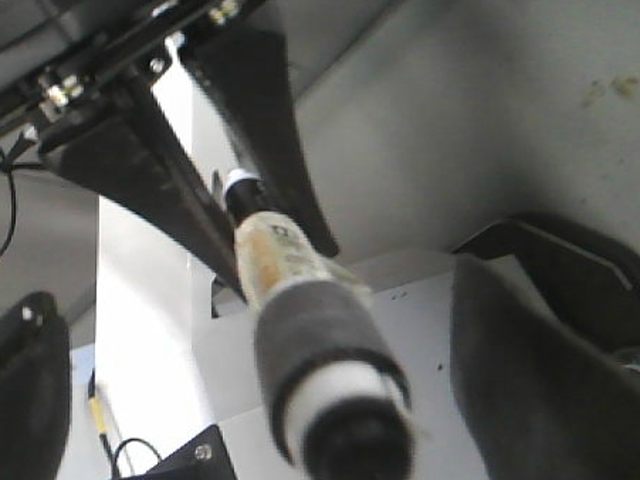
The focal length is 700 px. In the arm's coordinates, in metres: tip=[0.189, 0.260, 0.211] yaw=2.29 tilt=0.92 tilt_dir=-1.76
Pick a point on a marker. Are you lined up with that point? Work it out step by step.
Marker: at (325, 361)
Going straight down, the gripper lands at: (267, 338)
Offset right in the image ≈ 0.015 m
Offset up in the image ≈ -0.004 m
Image right, in the arm's axes = (cos(yaw), sin(yaw)) = (cos(2.29), sin(2.29)) = (-0.659, 0.752)
Image up, in the arm's axes = (-sin(yaw), cos(yaw)) = (-0.752, -0.659)
Move = offset right × image right + offset up × image up = 0.015 × (-0.659, 0.752) + (-0.004) × (-0.752, -0.659) = (-0.007, 0.014) m
Target = tip + move = (0.189, 0.260) + (-0.007, 0.014) = (0.182, 0.274) m
Length of the move = √((-0.007)² + 0.014²) = 0.016 m
Lined up (within 0.02 m)? 0.016 < 0.02, so yes
